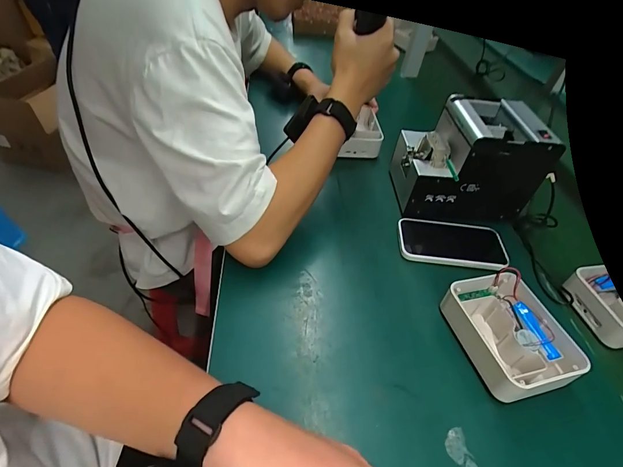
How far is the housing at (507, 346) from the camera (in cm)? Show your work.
Edges: (477, 277), (549, 391)
True span ~ 15.1 cm
Apparent span = sqrt((549 - 477)**2 + (391 - 277)**2) = 135 px
Focal length ~ 350 px
Depth = focal length * true span / apparent span = 350 * 15.1 / 135 = 39.1 cm
